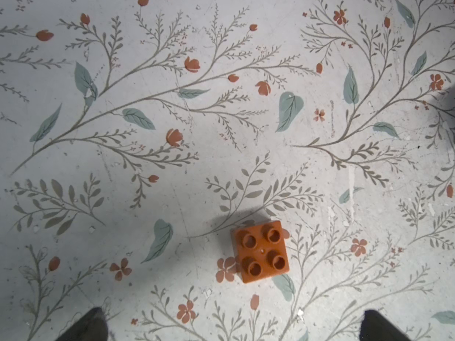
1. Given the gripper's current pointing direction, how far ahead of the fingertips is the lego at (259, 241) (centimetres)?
6.2 cm
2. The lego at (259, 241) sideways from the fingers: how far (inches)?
0.4 in right
